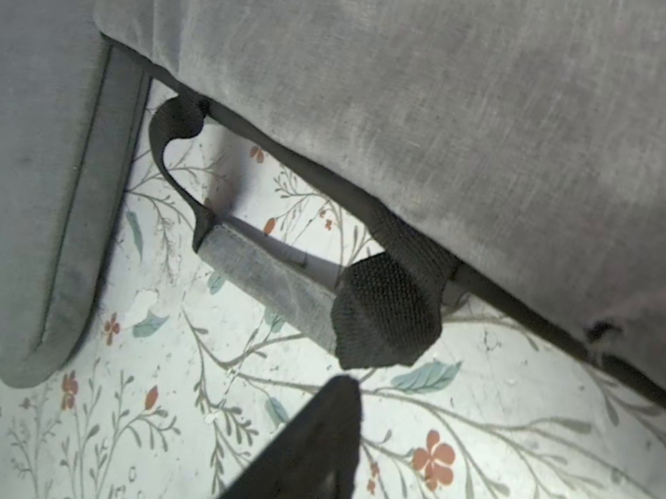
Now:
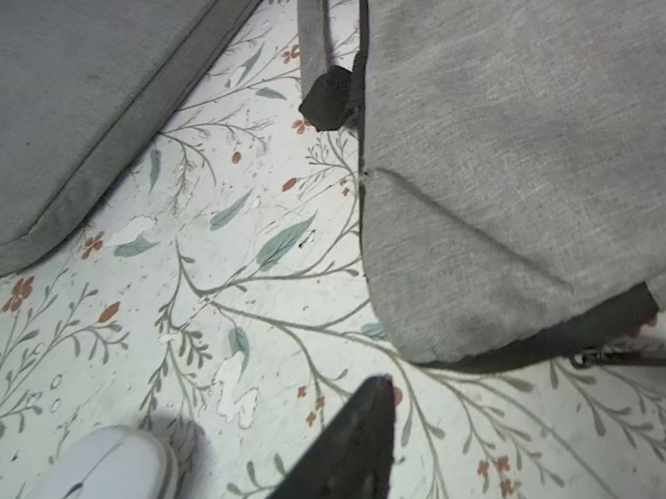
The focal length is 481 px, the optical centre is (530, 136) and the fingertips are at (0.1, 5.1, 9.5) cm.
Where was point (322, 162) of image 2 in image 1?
[295, 193]
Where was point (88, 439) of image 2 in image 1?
out of view
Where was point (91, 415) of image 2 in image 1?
out of view
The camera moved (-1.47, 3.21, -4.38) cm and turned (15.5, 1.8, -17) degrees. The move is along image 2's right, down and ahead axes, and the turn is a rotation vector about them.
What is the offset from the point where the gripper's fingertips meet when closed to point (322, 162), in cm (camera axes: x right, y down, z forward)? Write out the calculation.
Same point in image 1: (295, 193)
Lens distortion: small
Corrected for the turn = (295, 193) rotated by (-15.5, -1.8, 17) degrees = (237, 251)
Shift in y = 251 - 162 = 89 px
Pixels from centre = 251 - 136 = 115 px
Depth = (focal length * move down - pixels from centre * move ahead) / shift = (481 * 3.21 - 115 * (-4.38)) / 89 = (1544.01 - (-503.7)) / 89 = 2047.71 / 89 = 23.0 cm
Right of the camera = (x - centre x) * depth / focal length = (322 - 530) * 23.0 / 481 = -9.9 cm
Down from the camera = (y - centre y) * depth / focal length = (162 - 136) * 23.0 / 481 = 1.2 cm
From the fingertips = (right, down, depth) - fingertips = (-9.9, 1.2, 23.0) - (0.1, 5.1, 9.5) = (-10.0, -3.9, 13.5) cm
Between the fingers? no
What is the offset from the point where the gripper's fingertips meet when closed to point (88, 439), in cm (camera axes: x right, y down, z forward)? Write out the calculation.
Same point in image 1: out of view, so can't triangulate
Estimated depth: about 17.3 cm
Right of the camera: about -16.0 cm
Down from the camera: about 10.2 cm
From the fingertips = (right, down, depth) - fingertips = (-16.0, 10.2, 17.3) - (0.1, 5.1, 9.5) = (-16.1, 5.1, 7.8) cm
Between the fingers? no
